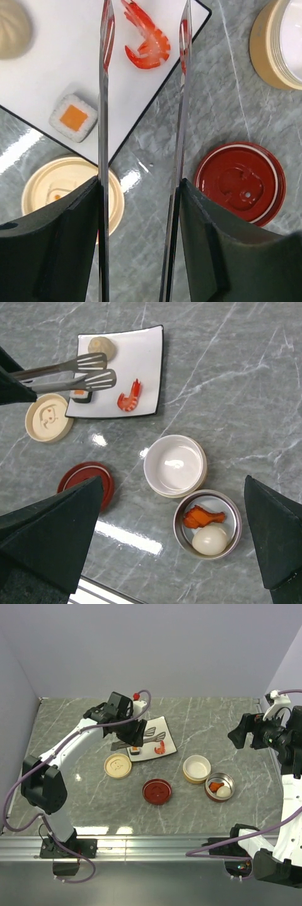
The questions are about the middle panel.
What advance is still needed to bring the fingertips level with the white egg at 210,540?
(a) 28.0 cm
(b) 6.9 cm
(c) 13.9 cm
(b)
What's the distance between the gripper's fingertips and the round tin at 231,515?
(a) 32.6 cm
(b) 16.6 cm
(a)
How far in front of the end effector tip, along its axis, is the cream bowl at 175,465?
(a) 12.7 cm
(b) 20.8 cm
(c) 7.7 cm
(b)
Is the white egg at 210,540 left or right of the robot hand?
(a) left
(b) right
(b)
